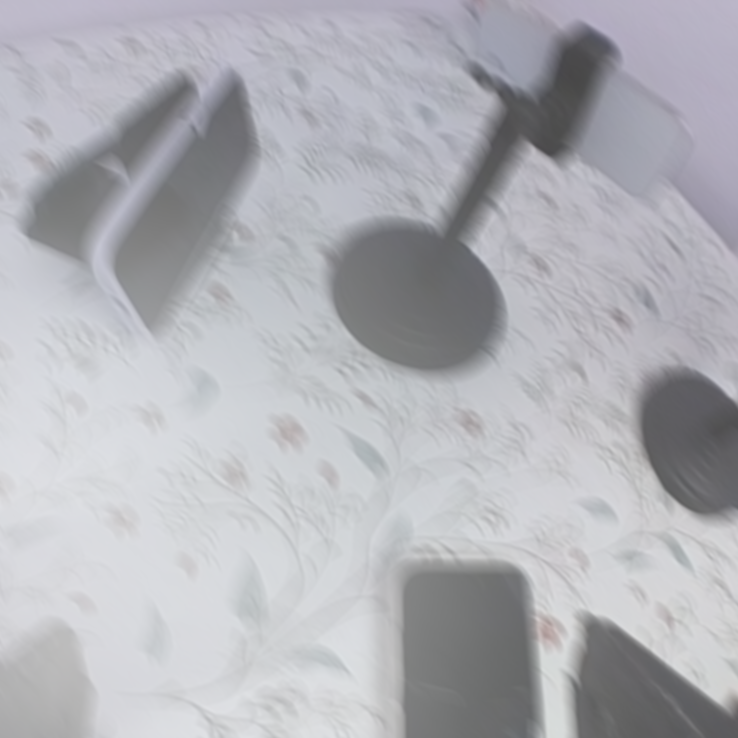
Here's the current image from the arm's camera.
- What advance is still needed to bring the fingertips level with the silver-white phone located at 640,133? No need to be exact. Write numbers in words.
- two hundred forty-five millimetres
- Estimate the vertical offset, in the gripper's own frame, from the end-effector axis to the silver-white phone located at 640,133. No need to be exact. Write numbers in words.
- up seventy-nine millimetres
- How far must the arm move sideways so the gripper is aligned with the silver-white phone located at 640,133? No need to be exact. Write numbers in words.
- right one hundred seventy millimetres
